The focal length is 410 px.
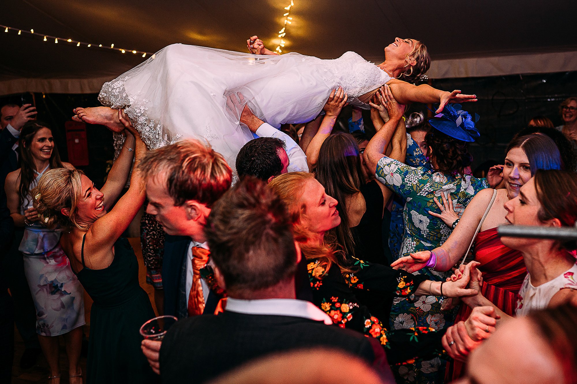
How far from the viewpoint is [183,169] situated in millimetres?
1349

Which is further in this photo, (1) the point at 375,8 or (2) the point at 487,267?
(1) the point at 375,8

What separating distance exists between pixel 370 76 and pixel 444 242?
1079 millimetres

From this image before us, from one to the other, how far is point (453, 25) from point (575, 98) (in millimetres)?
1477

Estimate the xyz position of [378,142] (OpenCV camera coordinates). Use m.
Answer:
(0.58, -0.32, 2.61)

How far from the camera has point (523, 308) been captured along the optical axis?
1.43 m

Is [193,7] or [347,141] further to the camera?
[193,7]

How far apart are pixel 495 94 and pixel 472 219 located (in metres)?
3.73

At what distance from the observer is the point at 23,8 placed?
13.5ft

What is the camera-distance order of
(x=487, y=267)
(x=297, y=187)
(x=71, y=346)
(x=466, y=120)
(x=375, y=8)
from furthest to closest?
(x=375, y=8)
(x=71, y=346)
(x=466, y=120)
(x=487, y=267)
(x=297, y=187)

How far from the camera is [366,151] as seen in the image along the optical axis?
8.58 feet

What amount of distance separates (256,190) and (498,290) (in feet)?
4.26

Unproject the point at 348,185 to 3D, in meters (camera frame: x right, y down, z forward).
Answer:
(0.35, -0.04, 2.44)

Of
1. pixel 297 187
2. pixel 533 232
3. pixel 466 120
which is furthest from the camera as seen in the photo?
pixel 466 120

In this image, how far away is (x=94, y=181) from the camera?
22.7ft

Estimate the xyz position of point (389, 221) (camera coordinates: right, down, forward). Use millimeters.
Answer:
(846, 244, 3430)

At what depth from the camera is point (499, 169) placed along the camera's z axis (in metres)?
3.00

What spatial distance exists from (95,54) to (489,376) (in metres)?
5.82

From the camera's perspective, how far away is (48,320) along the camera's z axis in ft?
9.25

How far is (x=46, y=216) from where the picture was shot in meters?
1.98

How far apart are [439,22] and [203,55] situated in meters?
2.66

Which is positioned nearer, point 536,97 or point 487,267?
point 487,267

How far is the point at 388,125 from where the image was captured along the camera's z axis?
8.70 feet
